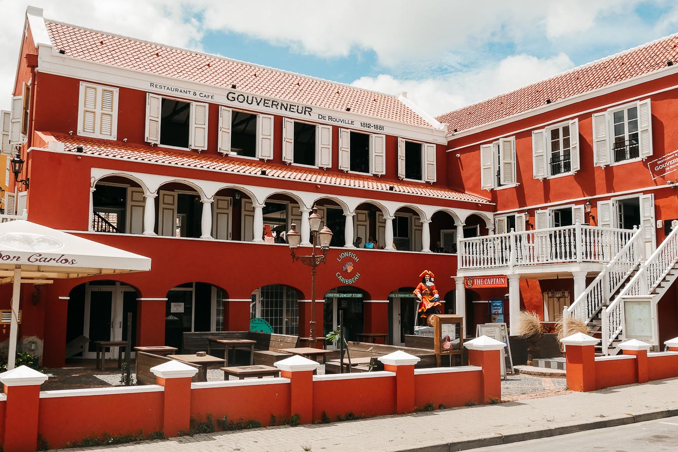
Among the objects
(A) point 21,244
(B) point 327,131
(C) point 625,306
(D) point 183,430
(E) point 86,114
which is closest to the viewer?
(D) point 183,430

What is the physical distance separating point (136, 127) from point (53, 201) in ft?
14.1

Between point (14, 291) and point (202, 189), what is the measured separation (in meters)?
8.45

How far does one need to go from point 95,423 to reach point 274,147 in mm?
15424

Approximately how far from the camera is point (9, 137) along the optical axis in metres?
20.4

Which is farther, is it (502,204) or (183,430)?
(502,204)

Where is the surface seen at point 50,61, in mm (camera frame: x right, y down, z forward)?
(-8215, -4701, 18712)

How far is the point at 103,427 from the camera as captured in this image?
8.07 meters

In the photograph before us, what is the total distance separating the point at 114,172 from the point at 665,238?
50.4 feet

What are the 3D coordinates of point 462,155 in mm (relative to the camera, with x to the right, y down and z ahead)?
(4920, -2819, 25762)

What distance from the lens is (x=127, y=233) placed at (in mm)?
17839

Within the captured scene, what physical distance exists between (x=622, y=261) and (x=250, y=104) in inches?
499

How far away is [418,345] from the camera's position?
14603 mm

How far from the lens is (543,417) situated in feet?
33.0

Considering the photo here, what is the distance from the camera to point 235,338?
16720 millimetres

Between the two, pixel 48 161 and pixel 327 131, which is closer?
pixel 48 161

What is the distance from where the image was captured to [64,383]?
41.6ft

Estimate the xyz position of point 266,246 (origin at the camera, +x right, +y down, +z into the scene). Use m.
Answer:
(-2.20, 0.63, 19.71)

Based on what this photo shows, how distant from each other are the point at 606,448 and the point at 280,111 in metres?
16.8

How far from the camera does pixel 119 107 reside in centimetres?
1987

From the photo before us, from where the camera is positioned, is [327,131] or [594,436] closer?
[594,436]

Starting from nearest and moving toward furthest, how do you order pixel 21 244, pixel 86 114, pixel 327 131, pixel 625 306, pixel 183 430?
pixel 183 430
pixel 21 244
pixel 625 306
pixel 86 114
pixel 327 131

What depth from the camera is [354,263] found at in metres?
21.4
